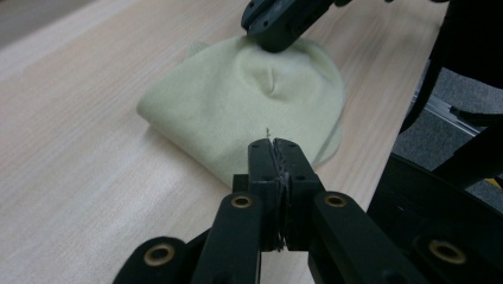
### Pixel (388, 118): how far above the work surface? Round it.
0.00m.

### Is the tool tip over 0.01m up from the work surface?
Yes.

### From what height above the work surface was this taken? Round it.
0.13m.

